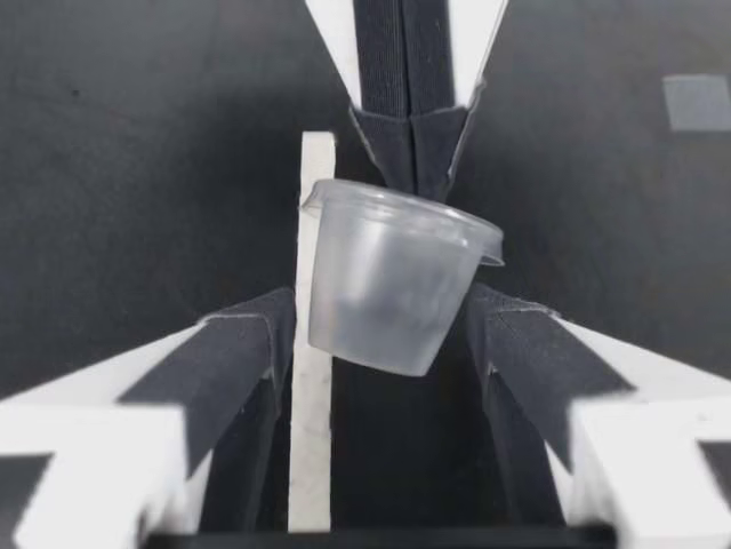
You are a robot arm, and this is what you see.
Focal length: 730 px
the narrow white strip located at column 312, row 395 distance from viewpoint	0.171 meters
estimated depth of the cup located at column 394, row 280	0.126 meters
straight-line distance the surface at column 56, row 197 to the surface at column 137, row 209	0.022 meters
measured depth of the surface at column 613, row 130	0.201 meters
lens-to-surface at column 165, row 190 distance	0.190 meters
